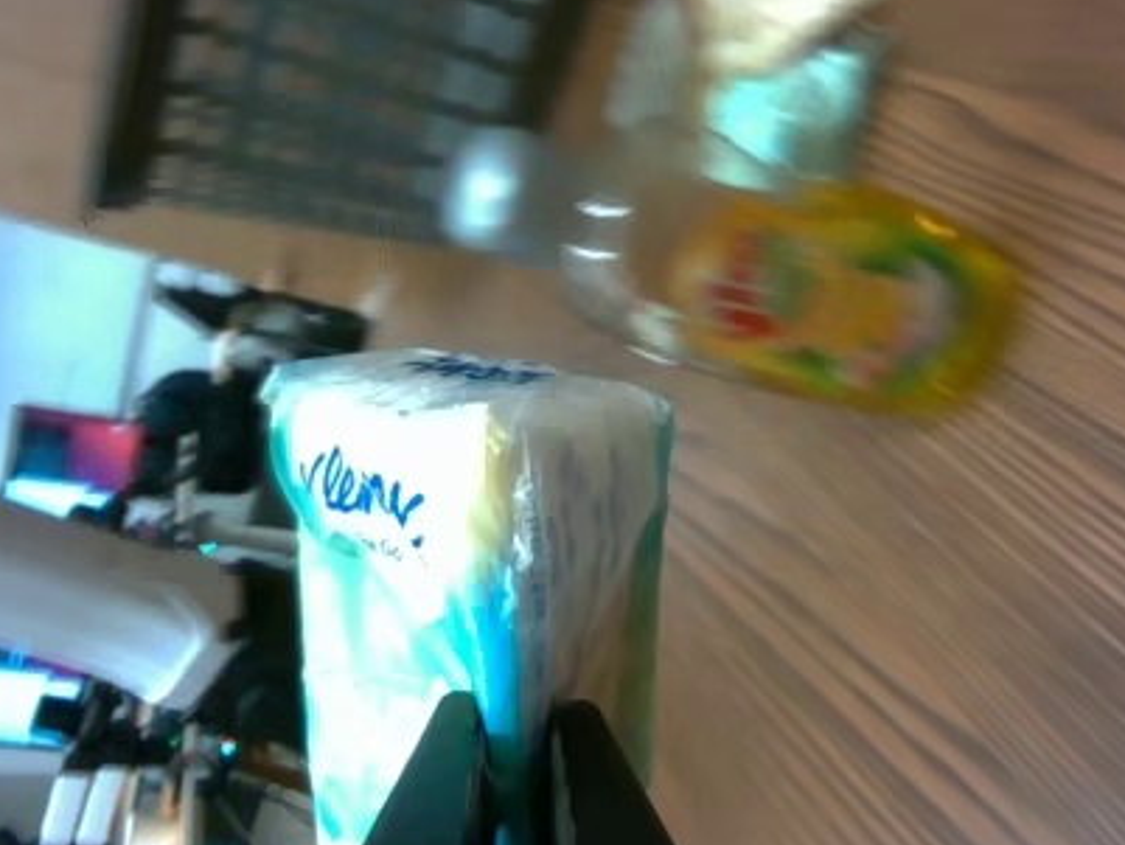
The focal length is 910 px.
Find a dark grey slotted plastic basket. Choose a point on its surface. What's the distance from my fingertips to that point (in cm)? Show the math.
Where the fingertips would meet: pixel (545, 746), depth ≈ 9.5 cm
Dark grey slotted plastic basket: pixel (340, 35), depth ≈ 54.6 cm
Forward = object depth - fingertip depth = 54.6 - 9.5 = 45.1 cm
Right of the fingertips ≈ -12.4 cm
Down from the fingertips ≈ -26.2 cm
Straight-line distance = √(forward² + right² + down²) = √(45.1² + (-12.4)² + (-26.2)²) = 53.6 cm
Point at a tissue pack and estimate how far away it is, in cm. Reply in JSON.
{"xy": [472, 470], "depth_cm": 9.5}
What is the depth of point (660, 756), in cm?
37.7
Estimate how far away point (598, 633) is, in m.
0.10
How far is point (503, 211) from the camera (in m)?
0.21
